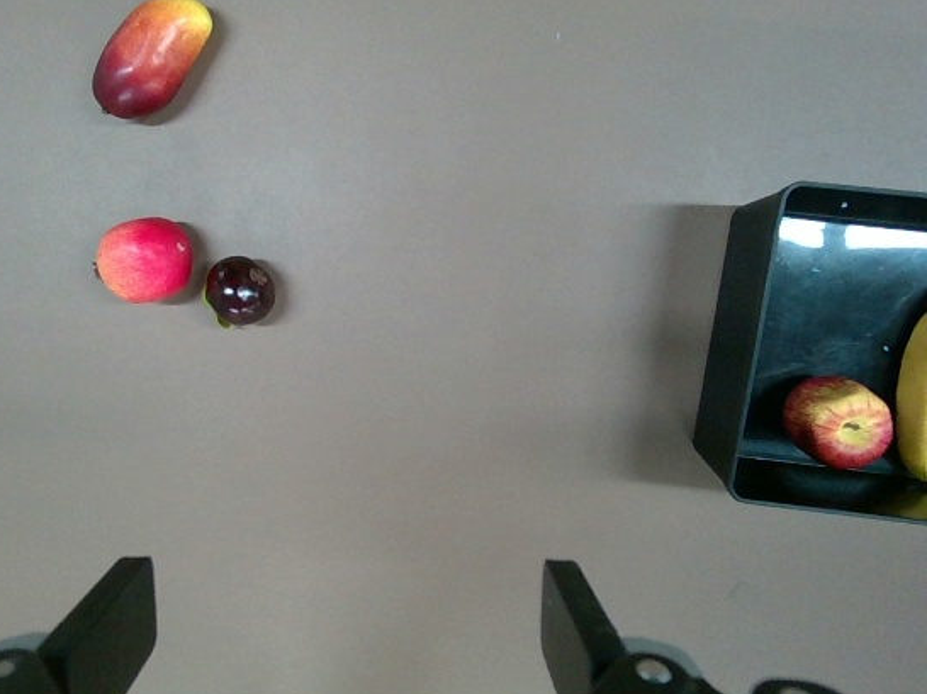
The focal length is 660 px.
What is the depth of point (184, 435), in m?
0.638
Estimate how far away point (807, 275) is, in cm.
56.7
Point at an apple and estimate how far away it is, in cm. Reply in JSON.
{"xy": [837, 421], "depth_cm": 51.8}
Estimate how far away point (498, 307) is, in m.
0.595
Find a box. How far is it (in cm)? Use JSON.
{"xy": [822, 285], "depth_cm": 56.7}
